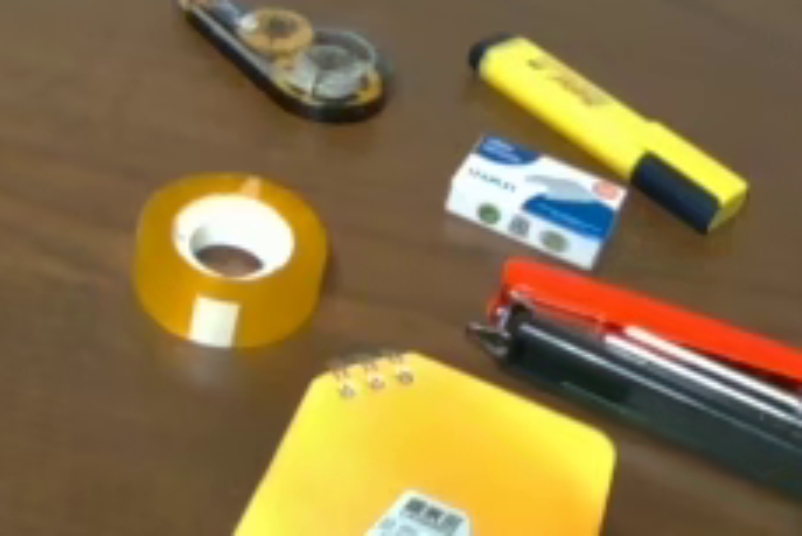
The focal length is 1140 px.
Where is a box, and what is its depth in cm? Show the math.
Position in the image: (527, 194)
Edges: (464, 168), (612, 232)
Size in pixels = sqrt((612 - 464)^2 + (232 - 168)^2) = 161 px
Real size ≈ 5.1 cm
Depth = focal length * real size / size in pixels = 1140 * 5.1 / 161 = 36.1 cm
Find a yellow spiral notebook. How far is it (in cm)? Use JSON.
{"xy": [418, 534], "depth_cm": 26.6}
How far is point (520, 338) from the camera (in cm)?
32.0
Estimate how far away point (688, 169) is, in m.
0.39
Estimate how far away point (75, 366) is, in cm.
30.9
